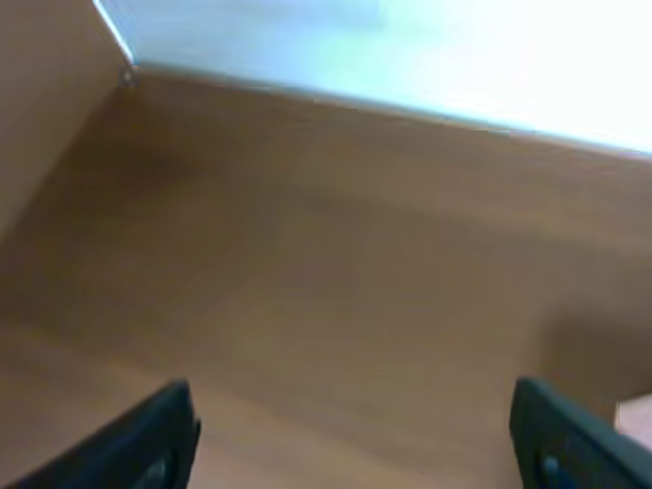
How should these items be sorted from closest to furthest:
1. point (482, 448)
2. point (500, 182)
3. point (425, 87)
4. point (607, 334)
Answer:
point (482, 448) < point (607, 334) < point (500, 182) < point (425, 87)

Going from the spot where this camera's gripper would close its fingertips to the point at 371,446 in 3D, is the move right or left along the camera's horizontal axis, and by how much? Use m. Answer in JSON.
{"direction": "right", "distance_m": 0.037}

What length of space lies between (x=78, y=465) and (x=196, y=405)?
1.409 feet

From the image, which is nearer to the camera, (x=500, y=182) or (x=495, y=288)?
(x=495, y=288)

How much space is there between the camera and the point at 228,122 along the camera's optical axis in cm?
63.3

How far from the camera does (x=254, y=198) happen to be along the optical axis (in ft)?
1.85

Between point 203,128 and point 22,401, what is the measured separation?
39.2 cm

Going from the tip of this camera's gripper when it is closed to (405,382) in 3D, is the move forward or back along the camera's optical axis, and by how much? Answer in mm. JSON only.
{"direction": "forward", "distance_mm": 340}

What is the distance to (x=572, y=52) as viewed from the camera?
0.44 meters

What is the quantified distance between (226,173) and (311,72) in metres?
0.18

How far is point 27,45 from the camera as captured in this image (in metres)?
0.57

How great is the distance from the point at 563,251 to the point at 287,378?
32.8 centimetres

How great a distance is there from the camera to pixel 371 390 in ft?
1.43

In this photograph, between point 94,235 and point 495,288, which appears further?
point 94,235

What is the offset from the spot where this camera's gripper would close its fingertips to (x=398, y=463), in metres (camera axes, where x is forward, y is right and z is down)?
(0.308, 0.062, 0.170)

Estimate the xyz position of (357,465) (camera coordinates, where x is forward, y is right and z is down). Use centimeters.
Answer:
(40.9, 3.0, 20.6)

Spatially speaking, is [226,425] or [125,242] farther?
[125,242]

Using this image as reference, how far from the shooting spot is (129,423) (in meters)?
0.07

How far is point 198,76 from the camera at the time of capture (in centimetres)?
68.7

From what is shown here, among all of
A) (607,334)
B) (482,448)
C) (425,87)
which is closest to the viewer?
(482,448)

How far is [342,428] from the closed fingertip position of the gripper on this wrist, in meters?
0.36

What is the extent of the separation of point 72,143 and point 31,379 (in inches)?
13.24

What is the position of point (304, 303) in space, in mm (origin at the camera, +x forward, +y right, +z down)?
(491, -22, 65)

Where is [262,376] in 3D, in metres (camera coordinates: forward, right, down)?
(0.461, -0.065, 0.137)

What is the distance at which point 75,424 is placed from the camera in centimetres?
47.1

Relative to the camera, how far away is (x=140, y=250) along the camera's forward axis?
558 millimetres

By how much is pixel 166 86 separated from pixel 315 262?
1.282ft
